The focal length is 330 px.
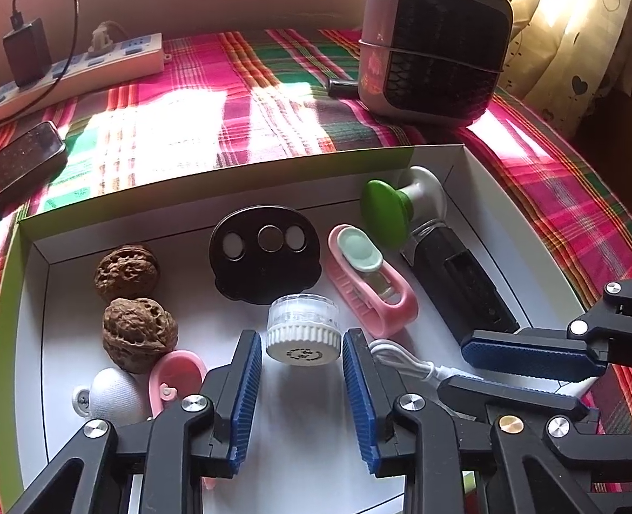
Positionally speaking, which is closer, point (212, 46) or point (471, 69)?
point (471, 69)

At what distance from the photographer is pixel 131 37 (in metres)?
0.330

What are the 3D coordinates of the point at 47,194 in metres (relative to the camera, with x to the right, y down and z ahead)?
(-0.172, -0.040, 0.159)

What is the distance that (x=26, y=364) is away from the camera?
3.59 inches

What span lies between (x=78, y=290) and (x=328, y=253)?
12.2cm

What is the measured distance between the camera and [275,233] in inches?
5.16

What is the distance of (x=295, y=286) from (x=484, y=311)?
0.268ft

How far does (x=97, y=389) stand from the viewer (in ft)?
0.277

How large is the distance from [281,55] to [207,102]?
0.132 meters

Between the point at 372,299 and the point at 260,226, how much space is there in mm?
53

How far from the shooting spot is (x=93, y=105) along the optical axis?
22.5 centimetres

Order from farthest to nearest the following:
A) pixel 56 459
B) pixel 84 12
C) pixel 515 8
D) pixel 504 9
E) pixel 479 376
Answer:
1. pixel 515 8
2. pixel 84 12
3. pixel 504 9
4. pixel 479 376
5. pixel 56 459

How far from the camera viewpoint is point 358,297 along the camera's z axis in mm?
137

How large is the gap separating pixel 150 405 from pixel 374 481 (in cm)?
8.6

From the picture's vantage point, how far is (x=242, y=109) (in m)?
0.230

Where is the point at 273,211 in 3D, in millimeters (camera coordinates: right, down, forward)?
(-18, -19, 136)

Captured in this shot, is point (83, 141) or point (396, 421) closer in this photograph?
point (396, 421)

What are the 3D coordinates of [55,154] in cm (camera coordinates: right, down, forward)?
(-17.7, -7.0, 16.8)

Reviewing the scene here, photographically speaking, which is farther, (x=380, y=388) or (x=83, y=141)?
(x=83, y=141)

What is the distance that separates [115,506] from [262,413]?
0.228ft

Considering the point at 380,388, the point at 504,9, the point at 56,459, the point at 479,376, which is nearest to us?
the point at 56,459

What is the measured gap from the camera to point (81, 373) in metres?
0.106

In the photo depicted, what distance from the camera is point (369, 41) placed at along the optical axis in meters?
0.198
